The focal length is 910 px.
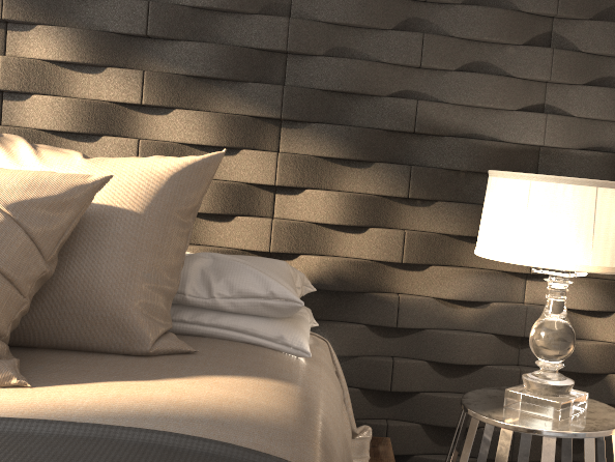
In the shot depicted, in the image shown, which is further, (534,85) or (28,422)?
(534,85)

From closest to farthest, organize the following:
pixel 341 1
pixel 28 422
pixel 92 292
pixel 28 422, pixel 92 292, pixel 341 1

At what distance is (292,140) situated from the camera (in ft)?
9.11

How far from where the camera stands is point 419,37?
2.71 metres

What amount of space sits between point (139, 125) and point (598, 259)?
1.41m

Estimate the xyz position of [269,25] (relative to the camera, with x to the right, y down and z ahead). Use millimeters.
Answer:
(-106, -604, 2721)

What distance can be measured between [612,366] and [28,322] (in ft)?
5.70

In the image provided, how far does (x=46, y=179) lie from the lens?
77.6 inches

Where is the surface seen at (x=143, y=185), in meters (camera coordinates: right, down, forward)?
(-0.37, -0.10, 2.17)

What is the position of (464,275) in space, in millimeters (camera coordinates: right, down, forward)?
(479, 135, 2756)

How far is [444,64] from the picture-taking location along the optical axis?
107 inches

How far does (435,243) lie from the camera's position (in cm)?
277

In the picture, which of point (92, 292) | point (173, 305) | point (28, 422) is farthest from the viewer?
point (173, 305)

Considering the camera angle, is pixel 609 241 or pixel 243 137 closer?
pixel 609 241

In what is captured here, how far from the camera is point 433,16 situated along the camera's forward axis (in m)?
2.74

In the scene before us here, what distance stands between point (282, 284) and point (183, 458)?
0.98m

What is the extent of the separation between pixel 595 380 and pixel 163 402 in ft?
5.27

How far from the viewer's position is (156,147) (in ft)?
9.04

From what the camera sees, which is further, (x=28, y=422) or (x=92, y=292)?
(x=92, y=292)

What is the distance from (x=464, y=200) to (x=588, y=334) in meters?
0.59

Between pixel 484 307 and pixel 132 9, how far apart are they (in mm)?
1365

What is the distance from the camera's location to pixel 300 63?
9.05ft

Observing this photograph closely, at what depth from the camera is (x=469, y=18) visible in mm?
2707
